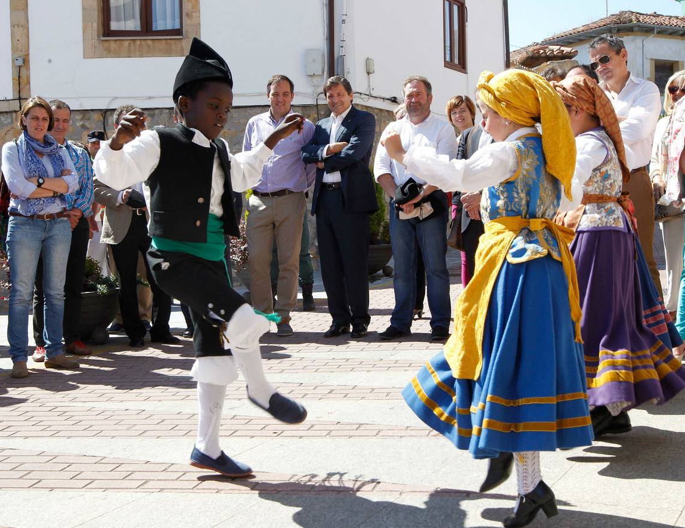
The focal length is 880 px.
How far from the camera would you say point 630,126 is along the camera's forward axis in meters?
6.14

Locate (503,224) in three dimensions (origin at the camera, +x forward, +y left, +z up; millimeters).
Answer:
(3568, -652, 162)

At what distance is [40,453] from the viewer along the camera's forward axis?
4.58 meters

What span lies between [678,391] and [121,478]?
2.72 metres

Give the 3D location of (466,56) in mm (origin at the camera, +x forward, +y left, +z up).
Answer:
(19158, -2698, 4513)

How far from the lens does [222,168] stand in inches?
162

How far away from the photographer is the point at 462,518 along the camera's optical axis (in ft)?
11.0

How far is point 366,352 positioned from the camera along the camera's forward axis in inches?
278

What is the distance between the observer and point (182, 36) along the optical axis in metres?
14.7

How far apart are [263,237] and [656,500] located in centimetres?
535

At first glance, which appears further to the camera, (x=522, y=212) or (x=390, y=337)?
(x=390, y=337)

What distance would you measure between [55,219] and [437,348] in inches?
125

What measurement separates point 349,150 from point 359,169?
19 cm

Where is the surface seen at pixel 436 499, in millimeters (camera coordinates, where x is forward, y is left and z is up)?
(3564, -379, -953)

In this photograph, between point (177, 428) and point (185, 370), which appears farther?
point (185, 370)

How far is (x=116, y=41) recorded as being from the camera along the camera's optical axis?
48.5 ft

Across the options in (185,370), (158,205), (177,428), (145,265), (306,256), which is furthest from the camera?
(306,256)

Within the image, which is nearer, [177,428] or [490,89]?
[490,89]

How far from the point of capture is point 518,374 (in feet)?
11.0

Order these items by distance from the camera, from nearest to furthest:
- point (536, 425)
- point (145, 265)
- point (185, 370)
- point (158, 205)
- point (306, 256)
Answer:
point (536, 425), point (158, 205), point (185, 370), point (145, 265), point (306, 256)

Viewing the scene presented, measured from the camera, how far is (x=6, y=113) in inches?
591

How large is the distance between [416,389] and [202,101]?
1.62 metres

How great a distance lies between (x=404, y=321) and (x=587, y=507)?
13.9ft
